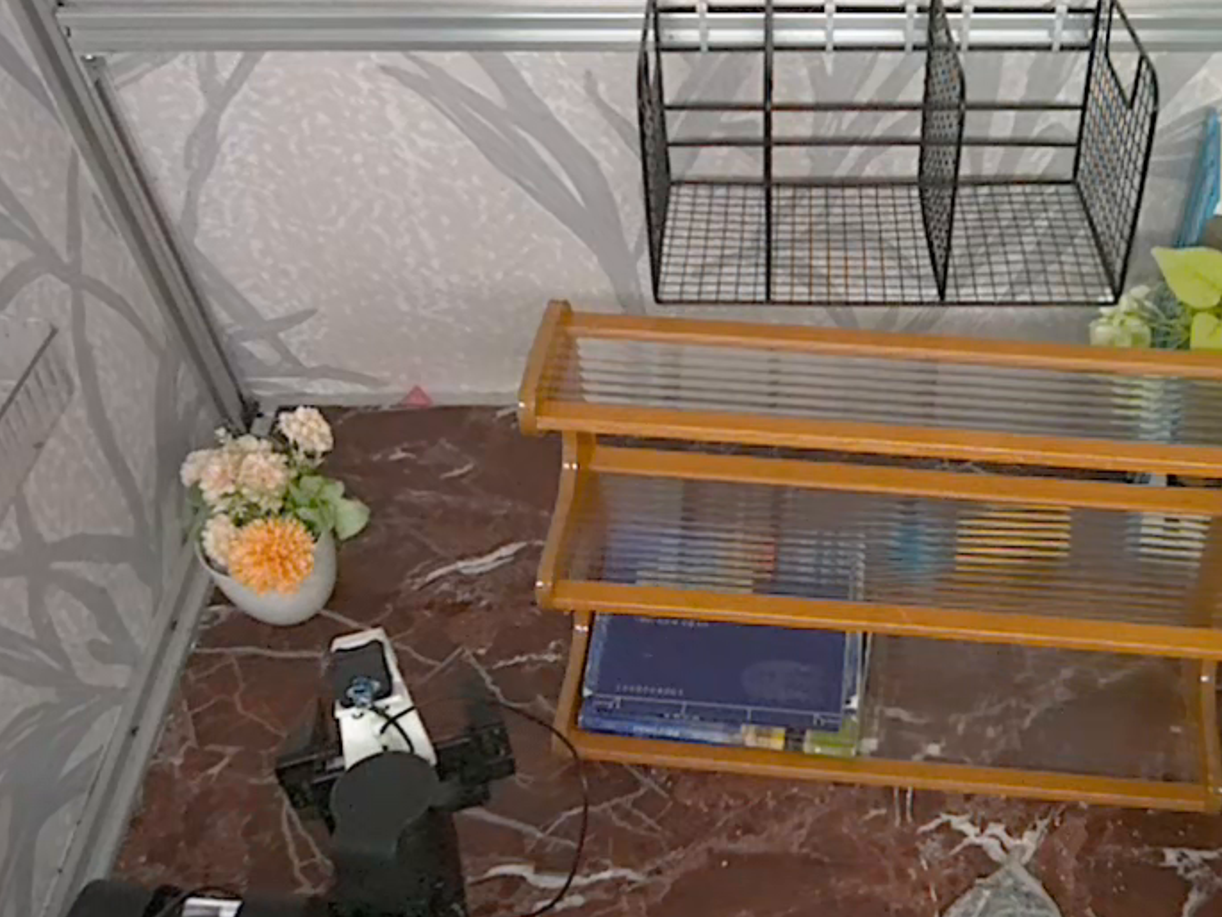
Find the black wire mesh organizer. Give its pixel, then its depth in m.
(858, 150), 1.073 m
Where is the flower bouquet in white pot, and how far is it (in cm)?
(266, 512), 99.9 cm
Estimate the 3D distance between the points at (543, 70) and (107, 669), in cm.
60.1
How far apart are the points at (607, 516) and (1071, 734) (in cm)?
40.4
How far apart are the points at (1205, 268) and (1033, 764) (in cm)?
38.5
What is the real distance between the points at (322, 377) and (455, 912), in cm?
66.4
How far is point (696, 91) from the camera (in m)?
1.029
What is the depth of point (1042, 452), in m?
0.805
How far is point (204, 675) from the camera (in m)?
1.053
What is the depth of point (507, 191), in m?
1.095
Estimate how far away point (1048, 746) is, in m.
1.003
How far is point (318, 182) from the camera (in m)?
1.088
